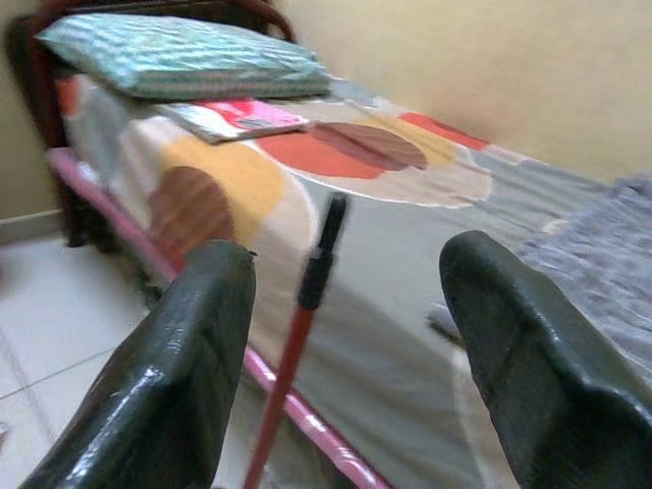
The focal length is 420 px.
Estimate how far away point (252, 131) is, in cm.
83.9
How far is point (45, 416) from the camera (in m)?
0.849
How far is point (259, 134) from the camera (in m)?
0.852
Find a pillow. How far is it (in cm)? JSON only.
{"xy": [168, 58], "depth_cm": 85.1}
